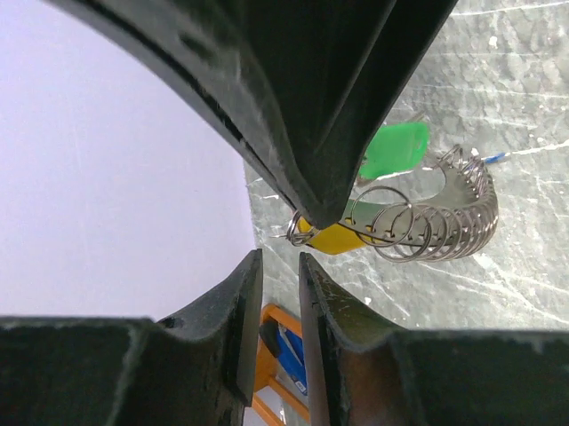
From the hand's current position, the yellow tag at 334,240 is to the right.
